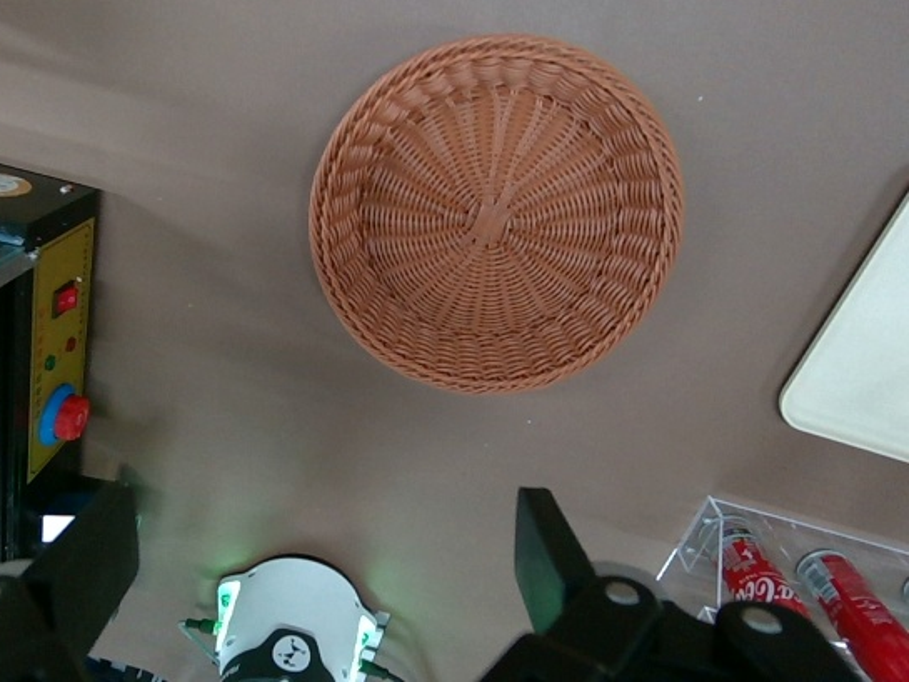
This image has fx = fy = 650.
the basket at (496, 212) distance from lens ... 21.7in
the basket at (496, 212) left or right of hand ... right
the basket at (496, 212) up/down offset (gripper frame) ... 2.1in up
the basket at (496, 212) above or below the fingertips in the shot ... above
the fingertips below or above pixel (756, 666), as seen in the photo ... above
